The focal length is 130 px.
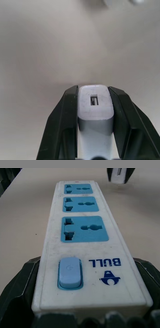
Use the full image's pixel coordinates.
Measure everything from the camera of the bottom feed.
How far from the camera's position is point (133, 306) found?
0.194 feet

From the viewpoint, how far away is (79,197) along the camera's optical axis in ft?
0.447

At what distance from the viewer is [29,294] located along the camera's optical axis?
0.197ft

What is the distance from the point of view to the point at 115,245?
83 millimetres

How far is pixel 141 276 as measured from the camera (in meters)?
0.072

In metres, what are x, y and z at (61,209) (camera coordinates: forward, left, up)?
(0.119, 0.017, 0.035)

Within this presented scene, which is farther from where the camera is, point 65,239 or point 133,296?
point 65,239

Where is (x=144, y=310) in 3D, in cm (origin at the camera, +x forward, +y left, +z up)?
(6.2, -3.0, -2.9)

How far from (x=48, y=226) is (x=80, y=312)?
6.7 centimetres

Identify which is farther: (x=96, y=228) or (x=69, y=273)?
(x=96, y=228)

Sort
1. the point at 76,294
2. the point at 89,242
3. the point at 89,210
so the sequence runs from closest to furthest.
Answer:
the point at 76,294 → the point at 89,242 → the point at 89,210

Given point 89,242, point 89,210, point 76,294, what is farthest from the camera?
point 89,210

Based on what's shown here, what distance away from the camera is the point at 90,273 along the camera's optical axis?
6.8 cm

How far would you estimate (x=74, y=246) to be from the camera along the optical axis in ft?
0.268

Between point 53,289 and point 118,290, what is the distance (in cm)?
3.1

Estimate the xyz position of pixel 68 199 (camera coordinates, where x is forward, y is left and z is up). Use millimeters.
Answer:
(135, 12, 50)

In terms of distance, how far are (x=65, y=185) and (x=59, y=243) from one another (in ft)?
0.357

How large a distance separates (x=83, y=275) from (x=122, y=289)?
19mm

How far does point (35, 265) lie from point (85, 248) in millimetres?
31

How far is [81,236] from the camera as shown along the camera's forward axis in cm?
8.9

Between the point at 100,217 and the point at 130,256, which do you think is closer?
the point at 130,256

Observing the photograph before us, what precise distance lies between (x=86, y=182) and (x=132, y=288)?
0.492 ft

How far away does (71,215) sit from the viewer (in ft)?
0.362
